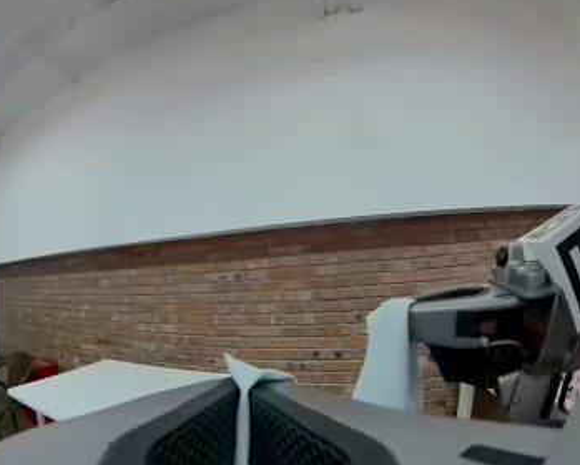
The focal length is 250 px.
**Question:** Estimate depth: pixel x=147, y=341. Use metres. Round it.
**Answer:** ~1.3 m

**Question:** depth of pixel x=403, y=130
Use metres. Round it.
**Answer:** ~1.2 m

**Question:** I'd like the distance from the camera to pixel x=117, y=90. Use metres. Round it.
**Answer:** ~1.5 m

